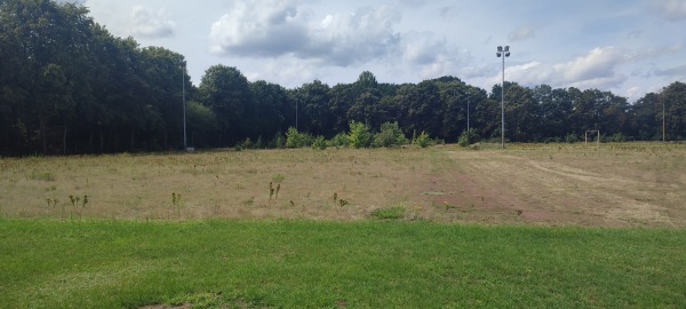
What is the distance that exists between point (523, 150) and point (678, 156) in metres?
15.5

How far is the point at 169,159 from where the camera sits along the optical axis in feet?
122

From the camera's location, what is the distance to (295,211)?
515 inches

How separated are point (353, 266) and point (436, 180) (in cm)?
1670

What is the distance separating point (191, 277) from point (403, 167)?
24471 mm

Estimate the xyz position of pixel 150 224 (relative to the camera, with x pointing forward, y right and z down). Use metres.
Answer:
(9.76, -3.62, 1.32)

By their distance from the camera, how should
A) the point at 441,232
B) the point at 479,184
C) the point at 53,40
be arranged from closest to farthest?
the point at 441,232 < the point at 479,184 < the point at 53,40

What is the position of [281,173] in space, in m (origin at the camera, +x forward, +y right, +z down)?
(25.86, -3.05, 0.94)

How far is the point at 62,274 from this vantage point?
6336 mm

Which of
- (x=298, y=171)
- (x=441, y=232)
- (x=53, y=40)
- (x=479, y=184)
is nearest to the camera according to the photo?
(x=441, y=232)

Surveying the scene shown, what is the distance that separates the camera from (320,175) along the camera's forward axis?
24734mm

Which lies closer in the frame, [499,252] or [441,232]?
[499,252]

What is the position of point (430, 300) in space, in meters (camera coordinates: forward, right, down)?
(5.48, 0.92, 1.54)

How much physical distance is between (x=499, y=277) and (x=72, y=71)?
150 feet

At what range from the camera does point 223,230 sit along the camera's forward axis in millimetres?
9250

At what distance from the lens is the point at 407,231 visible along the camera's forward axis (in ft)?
30.7

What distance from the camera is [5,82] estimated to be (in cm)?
3841

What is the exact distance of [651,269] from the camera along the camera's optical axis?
6.86m

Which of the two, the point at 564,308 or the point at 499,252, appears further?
the point at 499,252

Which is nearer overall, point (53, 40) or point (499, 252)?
point (499, 252)

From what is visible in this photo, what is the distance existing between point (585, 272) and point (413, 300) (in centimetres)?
264

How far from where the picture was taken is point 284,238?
28.1 feet

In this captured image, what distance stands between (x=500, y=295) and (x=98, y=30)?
54102 millimetres
